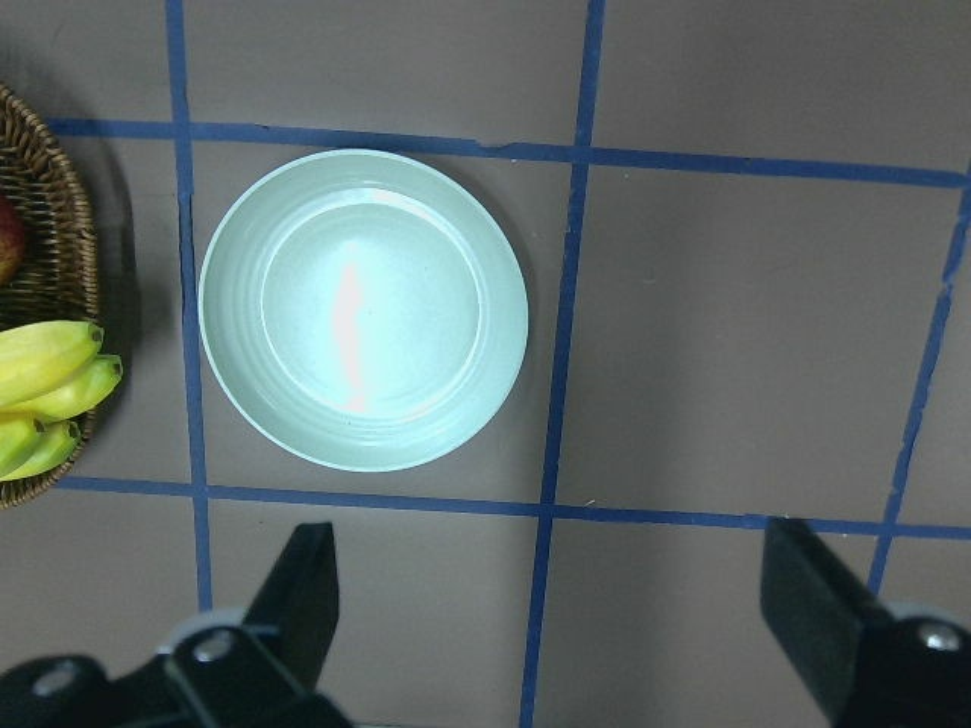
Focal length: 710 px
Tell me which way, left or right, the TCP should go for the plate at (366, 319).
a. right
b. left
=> b
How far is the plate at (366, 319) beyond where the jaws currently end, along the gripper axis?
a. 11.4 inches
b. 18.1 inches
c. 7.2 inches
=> a
